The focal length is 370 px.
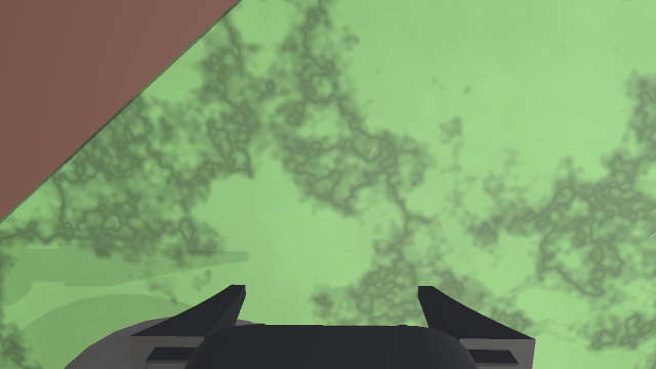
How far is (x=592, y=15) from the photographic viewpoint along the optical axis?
0.158m

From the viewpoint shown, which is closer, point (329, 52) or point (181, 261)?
point (329, 52)

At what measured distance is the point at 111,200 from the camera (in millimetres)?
181

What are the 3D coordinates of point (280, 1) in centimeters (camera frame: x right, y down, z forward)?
(-2.1, -8.0, 16.1)

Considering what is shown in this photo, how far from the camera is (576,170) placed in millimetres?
171

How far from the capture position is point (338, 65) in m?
0.165

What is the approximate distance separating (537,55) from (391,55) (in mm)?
64

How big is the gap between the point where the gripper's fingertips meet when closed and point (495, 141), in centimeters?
10.2

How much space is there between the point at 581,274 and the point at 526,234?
35 millimetres

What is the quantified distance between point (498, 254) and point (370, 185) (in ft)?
0.237

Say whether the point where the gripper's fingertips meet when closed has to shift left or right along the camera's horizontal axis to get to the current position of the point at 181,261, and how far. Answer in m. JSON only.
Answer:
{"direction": "left", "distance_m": 0.075}

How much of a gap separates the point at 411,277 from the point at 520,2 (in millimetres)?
134

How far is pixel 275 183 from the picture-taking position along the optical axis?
17.7 cm

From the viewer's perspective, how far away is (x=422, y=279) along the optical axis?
0.184m

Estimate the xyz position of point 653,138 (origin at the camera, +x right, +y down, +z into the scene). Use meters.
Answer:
(0.148, -0.021, 0.167)

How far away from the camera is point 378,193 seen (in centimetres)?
17.6

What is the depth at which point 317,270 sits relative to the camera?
0.606 ft

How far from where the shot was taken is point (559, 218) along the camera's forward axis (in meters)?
0.176

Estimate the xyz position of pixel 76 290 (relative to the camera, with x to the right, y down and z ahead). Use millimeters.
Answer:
(-131, 55, 191)

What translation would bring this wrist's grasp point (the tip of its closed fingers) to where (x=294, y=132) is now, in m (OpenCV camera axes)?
(-0.017, -0.064, 0.033)

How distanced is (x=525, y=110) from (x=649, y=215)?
0.080m

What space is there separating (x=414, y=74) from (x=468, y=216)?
2.84 inches
